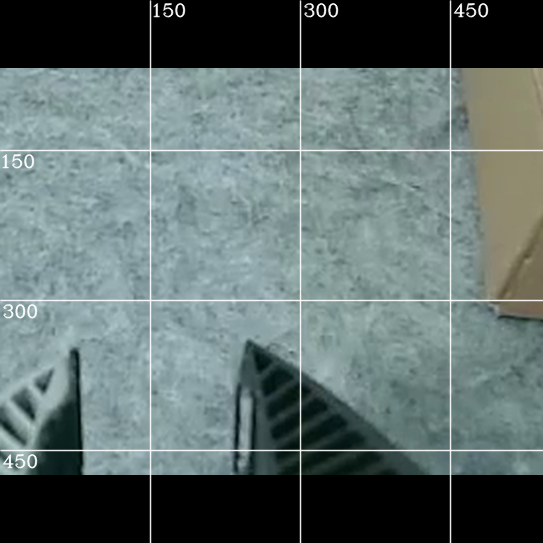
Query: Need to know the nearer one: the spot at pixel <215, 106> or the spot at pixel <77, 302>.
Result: The spot at pixel <77, 302>
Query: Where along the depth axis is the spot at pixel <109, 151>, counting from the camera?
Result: Approx. 259mm
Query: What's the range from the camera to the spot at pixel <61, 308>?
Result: Approx. 229mm
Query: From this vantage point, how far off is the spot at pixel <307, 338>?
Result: Approx. 230mm
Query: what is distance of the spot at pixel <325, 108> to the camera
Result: Approx. 274mm
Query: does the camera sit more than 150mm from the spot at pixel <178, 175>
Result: Yes
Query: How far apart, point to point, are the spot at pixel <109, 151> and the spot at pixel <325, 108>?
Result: Approx. 68mm
